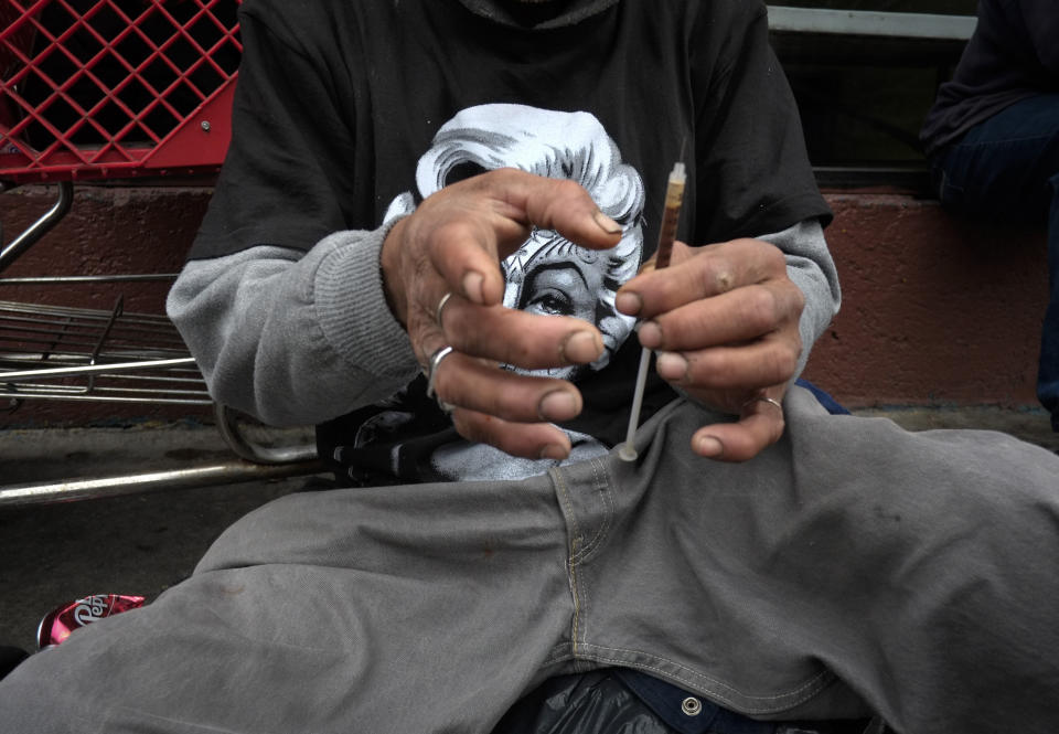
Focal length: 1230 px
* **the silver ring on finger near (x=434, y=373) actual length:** 2.5 centimeters.
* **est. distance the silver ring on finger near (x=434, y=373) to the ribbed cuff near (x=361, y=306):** 6.0 centimeters.
